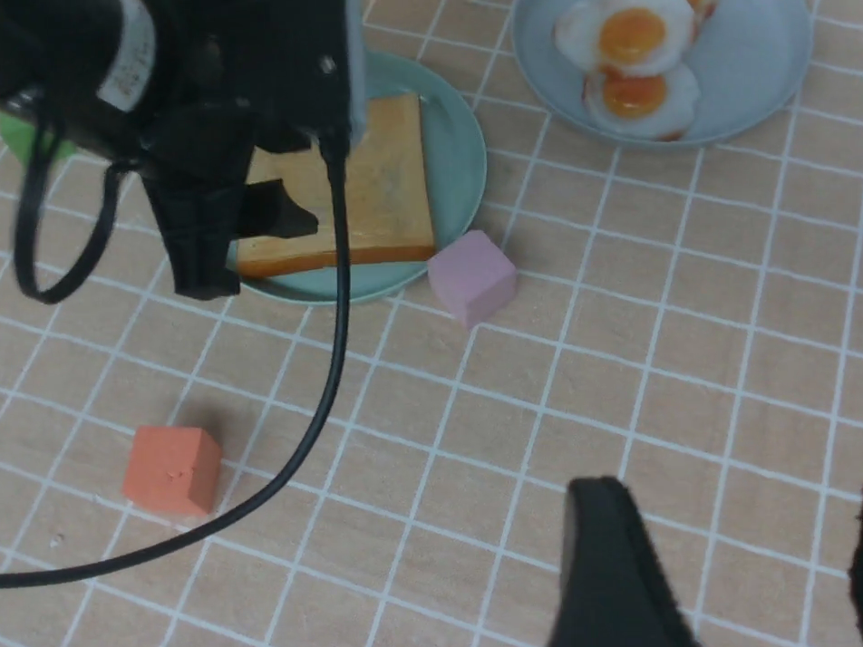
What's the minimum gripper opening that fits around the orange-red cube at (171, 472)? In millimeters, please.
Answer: 47
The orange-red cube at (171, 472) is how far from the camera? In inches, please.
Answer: 16.1
